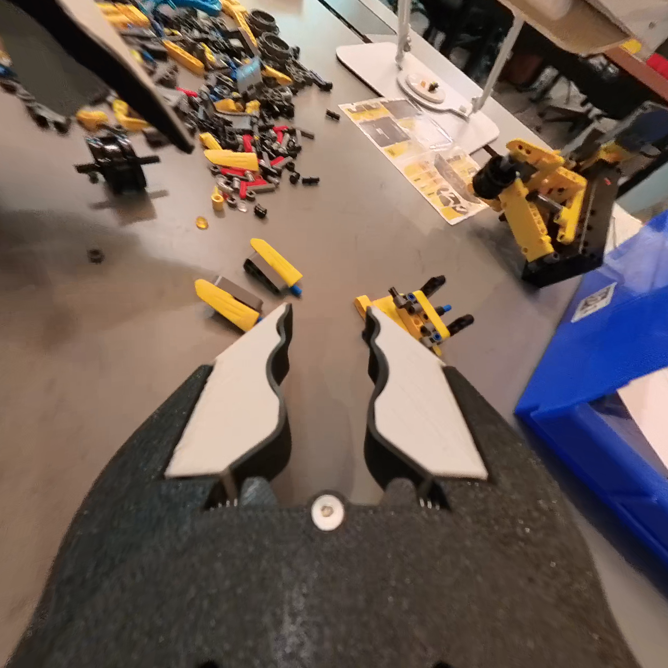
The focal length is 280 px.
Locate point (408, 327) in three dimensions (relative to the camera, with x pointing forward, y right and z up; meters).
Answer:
(0.199, 0.053, 0.004)

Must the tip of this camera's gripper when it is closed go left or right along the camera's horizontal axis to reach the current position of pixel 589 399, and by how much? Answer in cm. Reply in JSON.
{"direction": "right", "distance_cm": 13.4}

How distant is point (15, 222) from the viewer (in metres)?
0.158

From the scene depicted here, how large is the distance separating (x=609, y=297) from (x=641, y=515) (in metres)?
0.155

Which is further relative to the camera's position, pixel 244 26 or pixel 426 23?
pixel 426 23

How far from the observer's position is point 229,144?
0.229 metres

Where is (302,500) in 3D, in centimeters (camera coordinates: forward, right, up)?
(14.2, -1.6, -8.4)

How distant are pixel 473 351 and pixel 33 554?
26.1 cm

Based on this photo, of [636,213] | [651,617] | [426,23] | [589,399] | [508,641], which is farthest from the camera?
[426,23]

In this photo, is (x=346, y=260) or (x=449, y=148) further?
(x=449, y=148)

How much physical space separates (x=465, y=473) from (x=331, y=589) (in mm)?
37

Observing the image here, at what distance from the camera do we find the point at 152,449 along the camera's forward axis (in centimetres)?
6.7

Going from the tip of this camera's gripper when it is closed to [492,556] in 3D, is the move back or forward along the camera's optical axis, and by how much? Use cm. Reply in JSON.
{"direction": "back", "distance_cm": 10.6}

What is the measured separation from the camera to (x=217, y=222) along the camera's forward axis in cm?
20.0

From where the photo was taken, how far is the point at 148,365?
0.147 meters

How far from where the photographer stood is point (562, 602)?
0.044 metres

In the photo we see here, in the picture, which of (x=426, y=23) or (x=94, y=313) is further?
(x=426, y=23)

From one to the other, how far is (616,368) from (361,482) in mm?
147

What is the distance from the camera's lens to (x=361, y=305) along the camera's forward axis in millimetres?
198

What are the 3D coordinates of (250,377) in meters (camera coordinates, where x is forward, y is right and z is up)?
(0.088, -0.026, -0.014)

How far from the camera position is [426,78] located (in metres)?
0.401

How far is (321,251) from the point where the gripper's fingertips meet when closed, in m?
0.082

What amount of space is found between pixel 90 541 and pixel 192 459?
0.066 ft

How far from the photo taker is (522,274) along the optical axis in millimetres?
285

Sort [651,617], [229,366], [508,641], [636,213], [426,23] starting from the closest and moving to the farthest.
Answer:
[508,641] < [229,366] < [651,617] < [636,213] < [426,23]

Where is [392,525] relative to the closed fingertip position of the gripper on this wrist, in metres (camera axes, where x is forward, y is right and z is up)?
(-0.103, 0.010, -0.049)

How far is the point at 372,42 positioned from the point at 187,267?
1.569 ft
